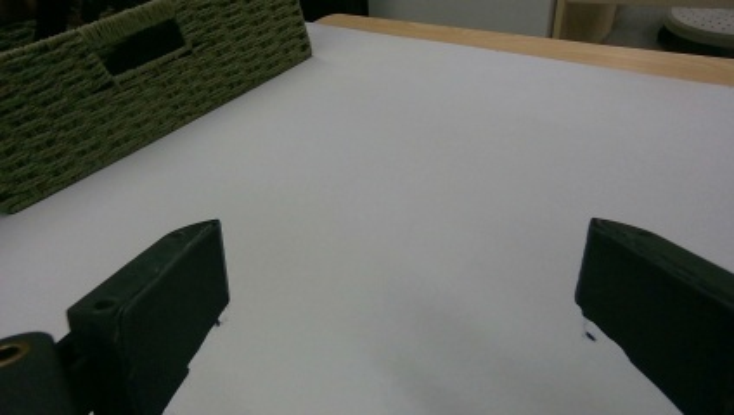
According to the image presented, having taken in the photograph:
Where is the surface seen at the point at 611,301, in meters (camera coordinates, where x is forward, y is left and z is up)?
(0.084, -0.055, -0.021)

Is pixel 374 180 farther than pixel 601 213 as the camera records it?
Yes

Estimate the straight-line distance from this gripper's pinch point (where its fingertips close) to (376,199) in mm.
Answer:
159

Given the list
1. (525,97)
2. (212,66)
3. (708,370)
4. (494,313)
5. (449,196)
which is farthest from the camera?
(212,66)

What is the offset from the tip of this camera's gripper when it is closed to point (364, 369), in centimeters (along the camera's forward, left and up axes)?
(7.0, 1.0, -7.2)

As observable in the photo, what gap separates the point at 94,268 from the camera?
272 mm

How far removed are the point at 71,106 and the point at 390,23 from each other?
1.497 ft

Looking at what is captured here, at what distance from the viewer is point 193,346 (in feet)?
0.248

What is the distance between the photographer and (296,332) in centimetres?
20.3

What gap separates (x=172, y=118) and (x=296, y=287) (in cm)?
29.0

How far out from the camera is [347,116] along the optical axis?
367mm

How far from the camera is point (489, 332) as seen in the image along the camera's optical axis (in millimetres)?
184

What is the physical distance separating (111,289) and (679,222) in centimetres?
26.4

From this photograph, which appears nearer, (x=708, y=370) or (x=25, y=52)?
(x=708, y=370)

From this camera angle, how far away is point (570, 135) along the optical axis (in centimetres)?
28.4

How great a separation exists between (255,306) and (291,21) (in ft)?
1.241

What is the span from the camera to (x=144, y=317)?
0.201 ft

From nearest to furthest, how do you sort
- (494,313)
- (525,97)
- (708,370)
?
1. (708,370)
2. (494,313)
3. (525,97)

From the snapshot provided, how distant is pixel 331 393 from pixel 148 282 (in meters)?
0.137

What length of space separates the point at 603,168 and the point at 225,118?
0.362 m

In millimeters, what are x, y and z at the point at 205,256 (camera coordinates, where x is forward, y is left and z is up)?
(80, 34, -11)

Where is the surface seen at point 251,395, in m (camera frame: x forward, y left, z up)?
(0.183, 0.056, -0.092)

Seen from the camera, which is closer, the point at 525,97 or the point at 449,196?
the point at 449,196

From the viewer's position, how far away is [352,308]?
0.682ft

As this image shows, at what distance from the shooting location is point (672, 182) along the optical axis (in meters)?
0.231

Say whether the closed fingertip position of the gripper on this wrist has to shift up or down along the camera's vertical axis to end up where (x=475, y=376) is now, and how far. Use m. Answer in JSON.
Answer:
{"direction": "down", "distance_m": 0.070}

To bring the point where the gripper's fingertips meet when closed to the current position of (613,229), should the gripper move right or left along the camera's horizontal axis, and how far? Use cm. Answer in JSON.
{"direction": "right", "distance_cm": 4.6}
